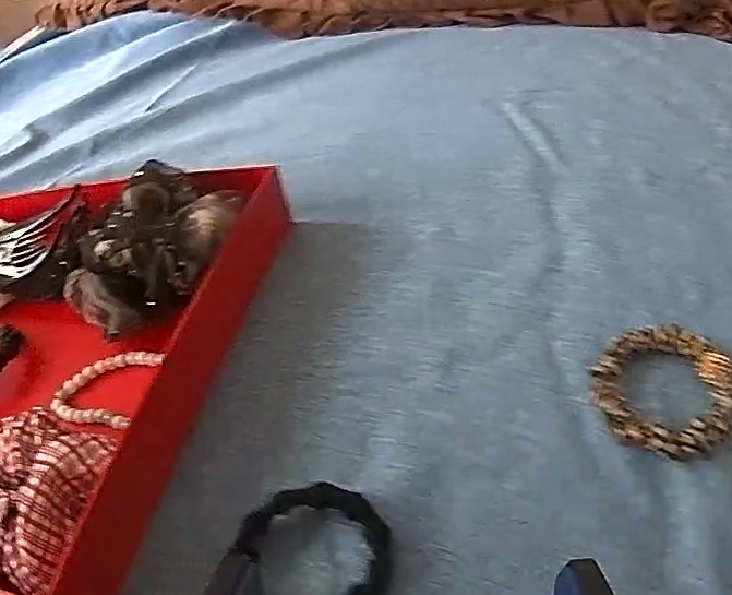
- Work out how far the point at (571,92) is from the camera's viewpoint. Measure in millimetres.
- Approx. 406 mm
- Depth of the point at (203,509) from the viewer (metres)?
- Approx. 0.229 m
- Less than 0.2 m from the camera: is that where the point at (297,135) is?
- No
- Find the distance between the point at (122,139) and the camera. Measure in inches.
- Approx. 18.9 in
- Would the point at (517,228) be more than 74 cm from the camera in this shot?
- No
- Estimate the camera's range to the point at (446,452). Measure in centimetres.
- Approx. 22.9 cm
